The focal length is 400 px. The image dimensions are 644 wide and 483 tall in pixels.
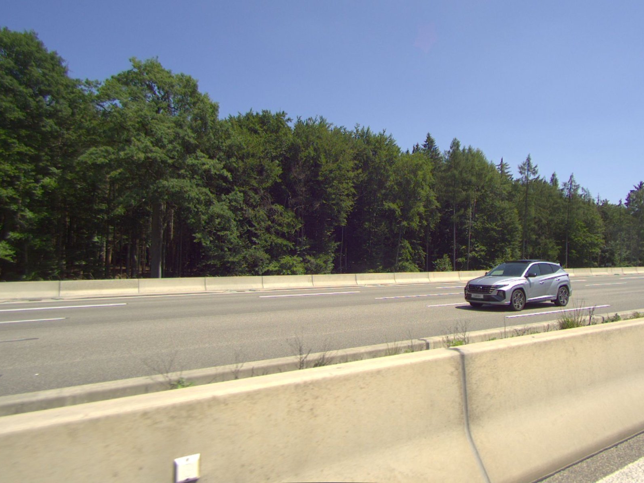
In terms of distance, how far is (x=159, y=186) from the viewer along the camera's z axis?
34199 millimetres

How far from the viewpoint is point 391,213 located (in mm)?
66335

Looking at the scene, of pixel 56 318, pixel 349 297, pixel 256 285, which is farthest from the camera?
pixel 256 285

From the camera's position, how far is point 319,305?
14.6 metres

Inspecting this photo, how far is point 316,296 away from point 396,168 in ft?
153

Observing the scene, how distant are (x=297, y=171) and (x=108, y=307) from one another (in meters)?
41.1

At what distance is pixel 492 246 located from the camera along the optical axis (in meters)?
73.5

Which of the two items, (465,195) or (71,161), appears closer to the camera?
(71,161)

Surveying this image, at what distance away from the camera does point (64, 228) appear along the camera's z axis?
50914 mm

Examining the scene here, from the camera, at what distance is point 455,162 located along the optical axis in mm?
70734

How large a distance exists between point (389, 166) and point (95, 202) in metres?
41.7

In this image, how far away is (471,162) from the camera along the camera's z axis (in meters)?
71.9

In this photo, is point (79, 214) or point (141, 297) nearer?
point (141, 297)

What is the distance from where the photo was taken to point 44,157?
137 feet

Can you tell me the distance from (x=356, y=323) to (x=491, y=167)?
73.4 metres

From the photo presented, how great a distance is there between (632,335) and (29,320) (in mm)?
13946

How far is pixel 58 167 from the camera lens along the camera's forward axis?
4218 cm

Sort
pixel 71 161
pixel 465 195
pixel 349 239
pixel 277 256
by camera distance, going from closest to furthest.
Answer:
1. pixel 71 161
2. pixel 277 256
3. pixel 349 239
4. pixel 465 195

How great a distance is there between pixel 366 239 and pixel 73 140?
3997cm

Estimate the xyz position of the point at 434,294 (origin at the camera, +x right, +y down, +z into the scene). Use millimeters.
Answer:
(5248, 2376, 18252)

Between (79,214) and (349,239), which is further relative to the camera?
(349,239)

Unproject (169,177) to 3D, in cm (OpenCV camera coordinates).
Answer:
(-1336, -538, 3521)

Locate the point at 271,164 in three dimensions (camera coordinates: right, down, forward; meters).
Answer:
(-6.03, -8.85, 47.74)
